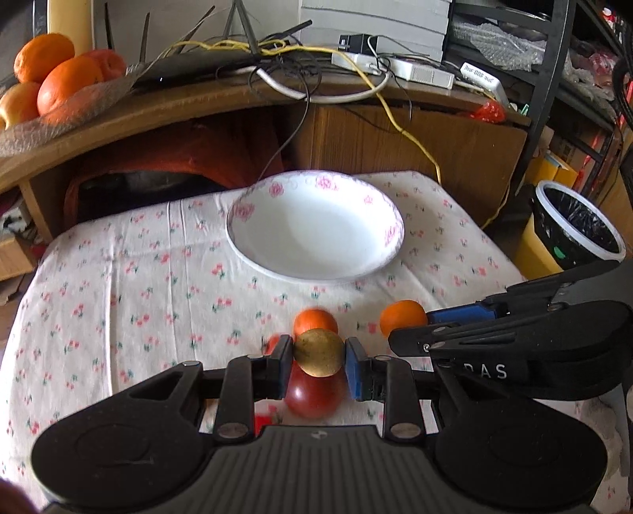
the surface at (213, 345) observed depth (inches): 8.3
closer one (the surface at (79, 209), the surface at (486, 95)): surface at (79, 209)
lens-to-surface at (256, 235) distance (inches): 11.2
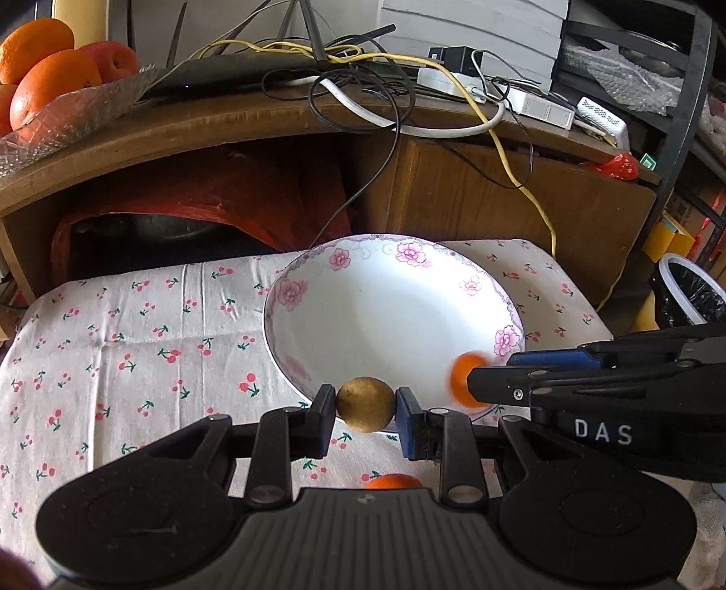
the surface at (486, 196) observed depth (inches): 11.7
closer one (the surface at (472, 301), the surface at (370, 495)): surface at (370, 495)
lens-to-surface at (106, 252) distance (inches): 10.4
